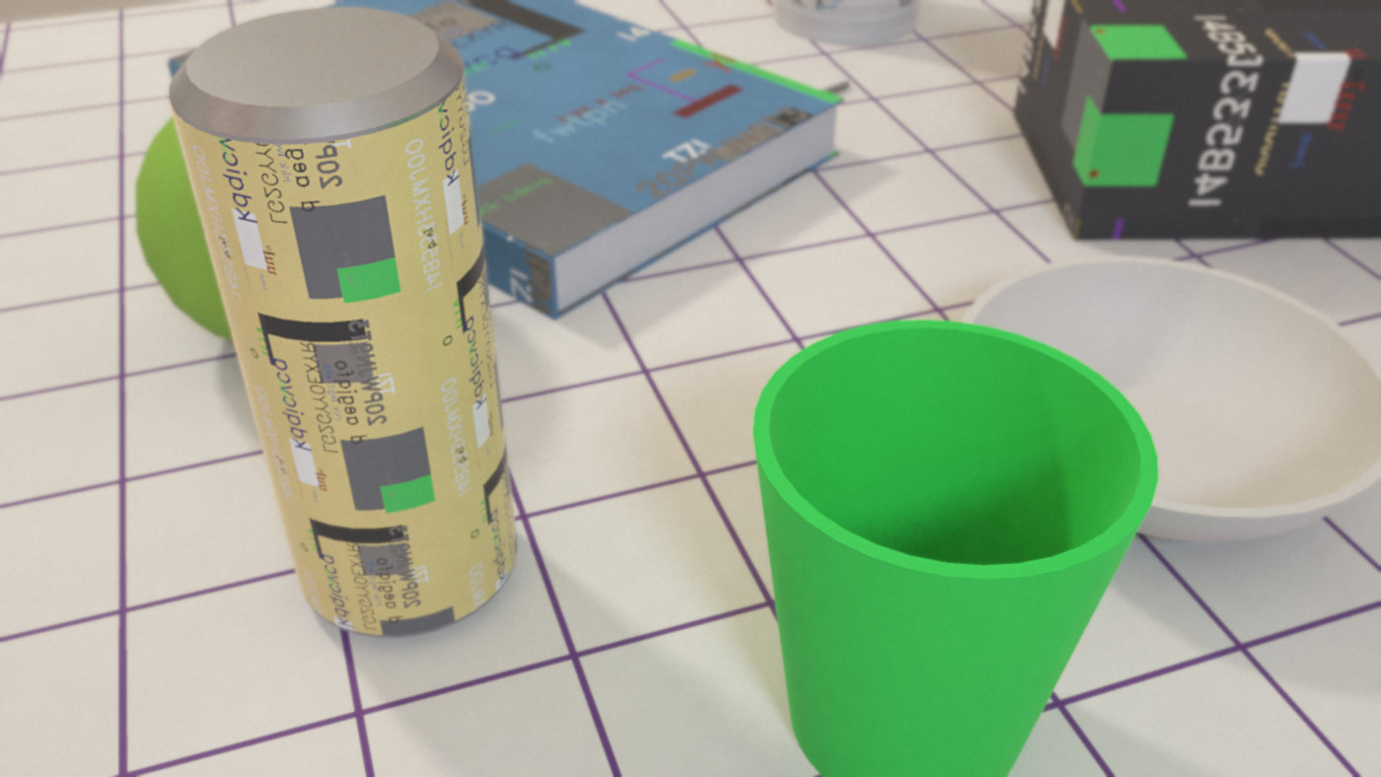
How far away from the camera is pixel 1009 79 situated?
0.54m

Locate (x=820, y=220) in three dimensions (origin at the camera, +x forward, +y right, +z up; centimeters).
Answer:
(44.9, 4.6, 5.9)

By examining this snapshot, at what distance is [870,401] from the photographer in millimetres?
263

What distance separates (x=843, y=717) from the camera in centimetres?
24.4

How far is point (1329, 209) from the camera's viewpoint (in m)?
0.43

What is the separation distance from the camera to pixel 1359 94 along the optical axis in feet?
1.33

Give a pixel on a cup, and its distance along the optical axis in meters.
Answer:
(947, 489), 0.275 meters

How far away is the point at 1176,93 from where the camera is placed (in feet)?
1.32

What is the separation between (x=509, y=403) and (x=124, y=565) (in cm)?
10.9

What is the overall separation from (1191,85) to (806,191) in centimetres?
13.4

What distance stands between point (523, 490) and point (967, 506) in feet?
0.40

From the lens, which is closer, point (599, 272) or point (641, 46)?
point (599, 272)

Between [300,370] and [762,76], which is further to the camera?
[762,76]

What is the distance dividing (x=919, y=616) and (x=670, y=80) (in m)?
0.32

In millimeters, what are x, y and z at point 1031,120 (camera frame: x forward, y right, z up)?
(487, 131, 103)

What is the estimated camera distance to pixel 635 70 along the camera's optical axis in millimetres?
493

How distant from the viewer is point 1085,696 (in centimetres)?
28.4

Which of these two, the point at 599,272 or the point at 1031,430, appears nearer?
the point at 1031,430
